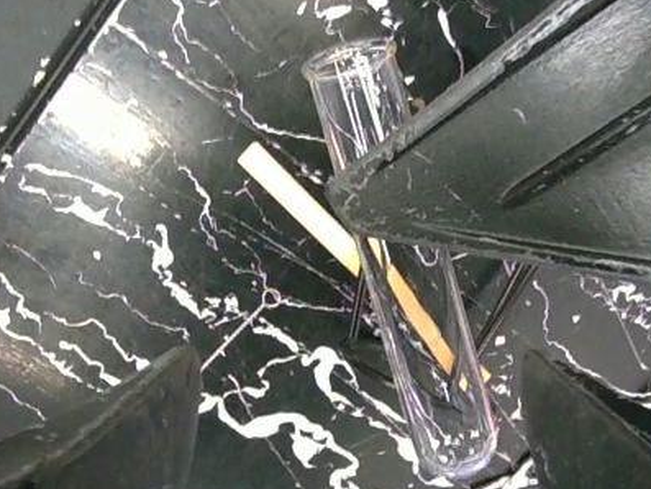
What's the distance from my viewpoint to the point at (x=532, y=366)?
Roughly 13.2 cm
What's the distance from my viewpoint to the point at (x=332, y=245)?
Roughly 32.3 cm
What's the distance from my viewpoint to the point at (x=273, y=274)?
Roughly 32.9 cm
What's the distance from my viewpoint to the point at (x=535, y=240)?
Roughly 12.0 cm
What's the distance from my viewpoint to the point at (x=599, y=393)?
Roughly 10.6 cm
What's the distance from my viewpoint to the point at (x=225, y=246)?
Roughly 32.2 cm
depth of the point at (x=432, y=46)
Roughly 32.3 cm
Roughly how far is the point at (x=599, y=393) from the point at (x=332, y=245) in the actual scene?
Roughly 22.3 cm
